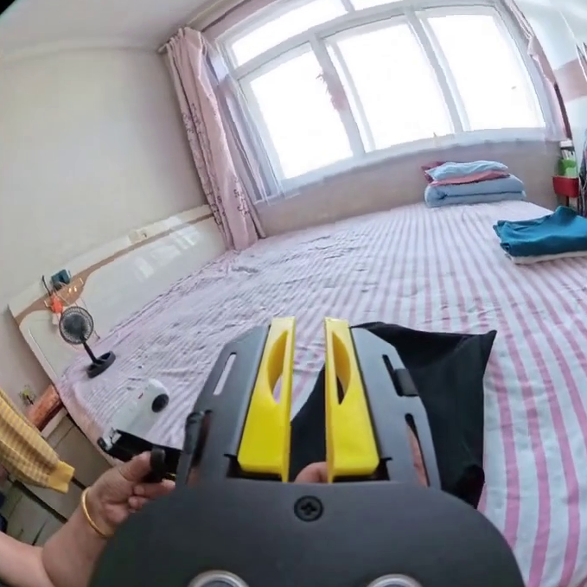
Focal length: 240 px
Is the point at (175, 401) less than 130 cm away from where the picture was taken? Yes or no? yes
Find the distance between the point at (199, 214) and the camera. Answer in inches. Somewhere near 115.7 in.
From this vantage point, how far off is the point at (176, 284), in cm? Depth: 241.8 cm.
